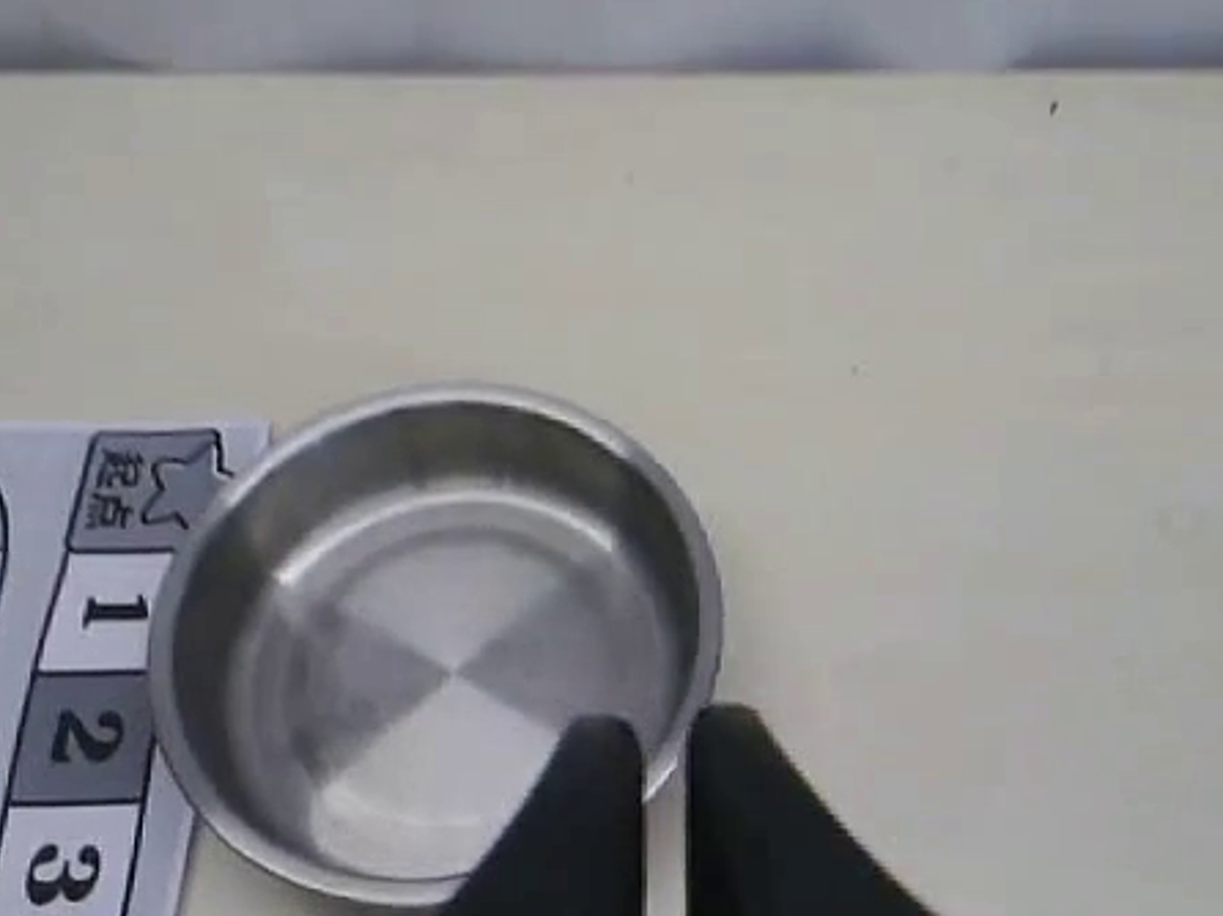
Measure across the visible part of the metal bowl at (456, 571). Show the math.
Physical span ~ 17.7 cm
Opposite edges: (170, 765), (690, 505)
Apparent span = sqrt((690 - 170)**2 + (765 - 505)**2) = 581 px
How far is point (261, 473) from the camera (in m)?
0.455
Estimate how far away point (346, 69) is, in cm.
61.8
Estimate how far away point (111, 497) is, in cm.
50.1
